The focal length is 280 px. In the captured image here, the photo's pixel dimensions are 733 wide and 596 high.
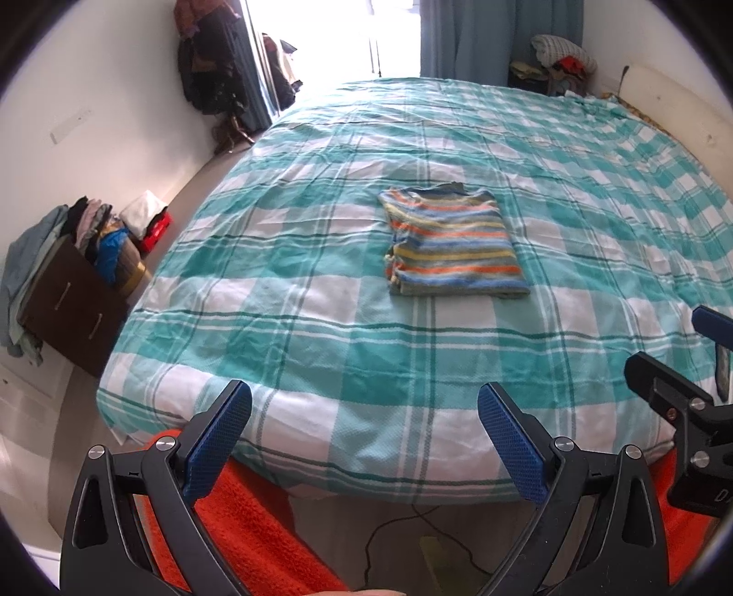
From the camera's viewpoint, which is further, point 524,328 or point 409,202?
point 409,202

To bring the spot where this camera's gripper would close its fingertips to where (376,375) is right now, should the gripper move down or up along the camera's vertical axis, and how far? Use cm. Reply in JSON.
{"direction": "down", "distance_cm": 3.9}

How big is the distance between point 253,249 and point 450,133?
60.7 cm

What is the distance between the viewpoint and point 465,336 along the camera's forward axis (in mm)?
298

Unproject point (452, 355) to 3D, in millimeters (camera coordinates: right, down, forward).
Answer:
(96, 56, 287)

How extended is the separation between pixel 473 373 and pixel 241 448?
10.14 inches

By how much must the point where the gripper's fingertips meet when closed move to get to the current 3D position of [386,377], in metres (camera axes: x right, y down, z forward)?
(0.025, 0.041, 0.150)

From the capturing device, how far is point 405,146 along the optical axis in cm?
60.3

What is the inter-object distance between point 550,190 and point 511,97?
98.9 centimetres

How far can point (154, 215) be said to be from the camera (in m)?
1.275

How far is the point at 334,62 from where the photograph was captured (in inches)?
83.27

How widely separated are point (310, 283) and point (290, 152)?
1.539 feet

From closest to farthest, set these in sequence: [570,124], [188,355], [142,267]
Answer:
[188,355] < [570,124] < [142,267]

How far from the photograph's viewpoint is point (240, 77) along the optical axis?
1.536 meters

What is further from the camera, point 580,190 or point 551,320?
point 580,190

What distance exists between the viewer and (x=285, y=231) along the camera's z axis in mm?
454

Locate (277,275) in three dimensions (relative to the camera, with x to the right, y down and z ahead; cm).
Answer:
(-12.4, -4.0, 39.5)

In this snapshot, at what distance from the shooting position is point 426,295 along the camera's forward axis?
33.6 cm

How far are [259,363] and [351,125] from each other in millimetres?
737

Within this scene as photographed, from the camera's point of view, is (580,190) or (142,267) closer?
(580,190)

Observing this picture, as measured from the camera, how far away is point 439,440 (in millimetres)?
235

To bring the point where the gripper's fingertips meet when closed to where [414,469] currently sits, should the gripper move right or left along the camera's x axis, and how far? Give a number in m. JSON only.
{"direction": "right", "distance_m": 0.048}

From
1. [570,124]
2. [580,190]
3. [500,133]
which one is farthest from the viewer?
[570,124]

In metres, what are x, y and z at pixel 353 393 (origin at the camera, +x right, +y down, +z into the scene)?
(-0.009, 0.090, 0.275)

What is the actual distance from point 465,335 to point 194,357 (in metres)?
0.342

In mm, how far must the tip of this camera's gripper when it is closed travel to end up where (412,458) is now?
154

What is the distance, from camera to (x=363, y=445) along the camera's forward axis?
0.790 feet
